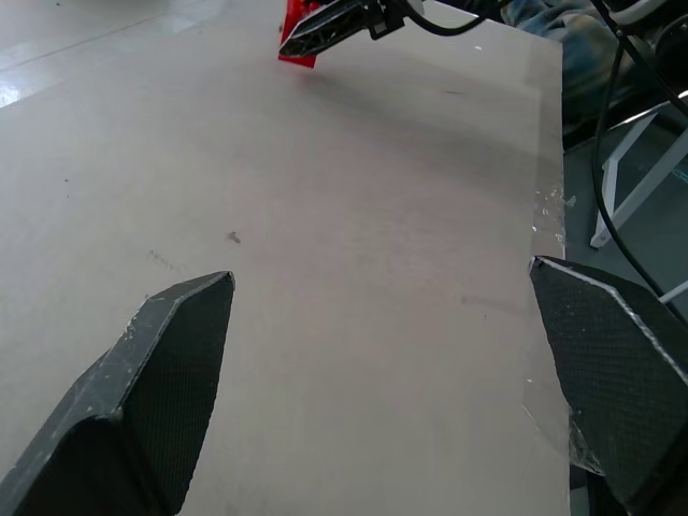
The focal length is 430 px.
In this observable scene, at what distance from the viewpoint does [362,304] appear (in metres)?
0.194

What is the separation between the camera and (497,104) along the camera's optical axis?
0.405m

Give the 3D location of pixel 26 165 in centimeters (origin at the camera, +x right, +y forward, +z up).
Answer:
(-15.9, 20.9, 4.7)

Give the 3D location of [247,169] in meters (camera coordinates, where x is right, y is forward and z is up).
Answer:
(-0.056, 0.248, 0.053)

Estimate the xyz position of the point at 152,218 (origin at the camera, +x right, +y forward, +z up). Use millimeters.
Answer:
(-92, 203, 19)

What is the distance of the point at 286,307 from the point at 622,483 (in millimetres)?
136

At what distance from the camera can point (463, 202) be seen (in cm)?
27.4

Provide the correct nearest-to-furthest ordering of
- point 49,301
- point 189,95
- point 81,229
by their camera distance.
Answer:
1. point 49,301
2. point 81,229
3. point 189,95

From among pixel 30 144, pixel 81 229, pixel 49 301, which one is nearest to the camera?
pixel 49 301

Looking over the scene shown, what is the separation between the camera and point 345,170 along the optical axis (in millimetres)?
270

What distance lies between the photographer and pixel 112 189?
0.211 metres

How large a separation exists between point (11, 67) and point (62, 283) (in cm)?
19.7

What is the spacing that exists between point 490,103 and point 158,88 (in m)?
0.291

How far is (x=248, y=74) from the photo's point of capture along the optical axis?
336 mm

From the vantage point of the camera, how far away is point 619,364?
0.069 metres

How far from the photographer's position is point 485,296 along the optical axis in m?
0.217

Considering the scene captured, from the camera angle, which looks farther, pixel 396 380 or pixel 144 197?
pixel 144 197

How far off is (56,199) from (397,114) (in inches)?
9.69

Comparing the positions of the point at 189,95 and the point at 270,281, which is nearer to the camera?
the point at 270,281

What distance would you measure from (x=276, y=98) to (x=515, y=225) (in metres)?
0.194

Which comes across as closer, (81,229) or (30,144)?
(81,229)

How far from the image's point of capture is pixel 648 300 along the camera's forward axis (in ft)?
0.232
